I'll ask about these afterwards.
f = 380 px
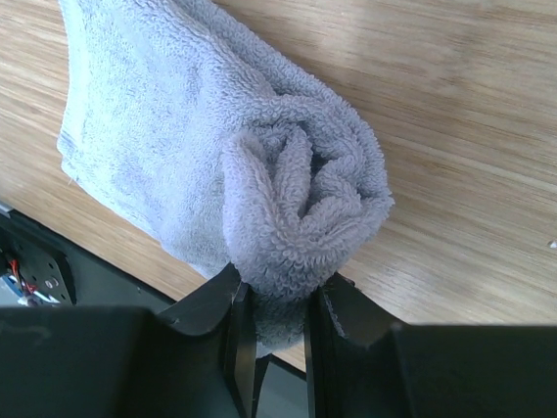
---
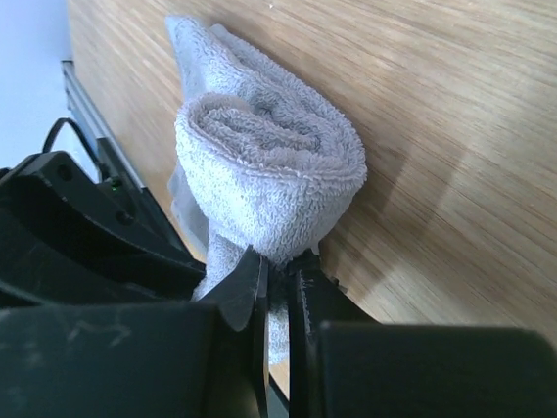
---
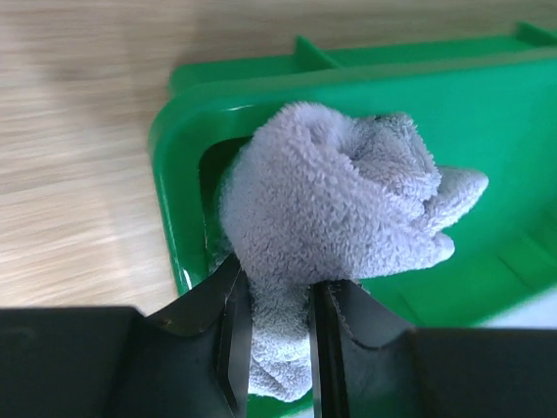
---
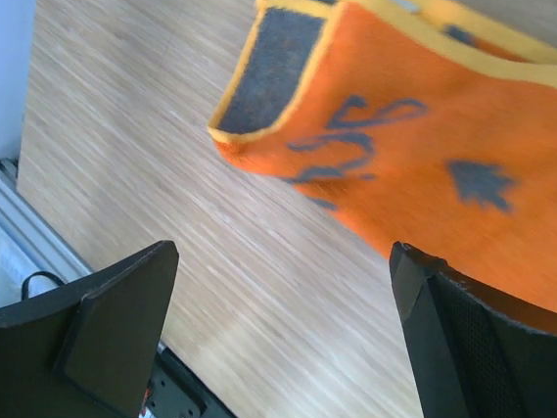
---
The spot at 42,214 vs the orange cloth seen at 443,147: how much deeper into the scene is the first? 252mm more distance.
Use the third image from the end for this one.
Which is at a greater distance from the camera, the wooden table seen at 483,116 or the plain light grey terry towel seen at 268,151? That's the plain light grey terry towel.
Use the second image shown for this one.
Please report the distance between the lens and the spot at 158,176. 327mm or so.
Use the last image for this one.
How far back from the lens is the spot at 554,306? It's about 189mm away.
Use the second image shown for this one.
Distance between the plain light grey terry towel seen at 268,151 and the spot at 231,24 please Around 97mm, point to point.
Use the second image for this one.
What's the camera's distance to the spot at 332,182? Depth: 112mm.
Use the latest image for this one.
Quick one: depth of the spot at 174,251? The spot at 174,251 sits about 146mm away.
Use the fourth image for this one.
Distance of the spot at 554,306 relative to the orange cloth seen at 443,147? It's about 98mm.
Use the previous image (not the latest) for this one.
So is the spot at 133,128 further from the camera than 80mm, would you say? Yes.
